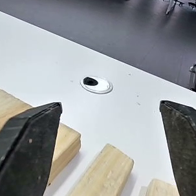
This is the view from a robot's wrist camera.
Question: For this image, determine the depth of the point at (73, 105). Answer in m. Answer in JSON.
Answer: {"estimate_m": 0.295}

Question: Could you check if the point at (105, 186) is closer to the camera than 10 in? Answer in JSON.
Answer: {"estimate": true}

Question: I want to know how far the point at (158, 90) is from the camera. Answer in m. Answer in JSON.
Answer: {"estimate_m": 0.382}

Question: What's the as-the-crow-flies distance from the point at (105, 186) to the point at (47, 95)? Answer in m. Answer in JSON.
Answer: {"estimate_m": 0.173}

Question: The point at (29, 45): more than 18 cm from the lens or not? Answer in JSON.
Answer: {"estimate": true}

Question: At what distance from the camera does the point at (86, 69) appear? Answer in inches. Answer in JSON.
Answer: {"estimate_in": 15.4}

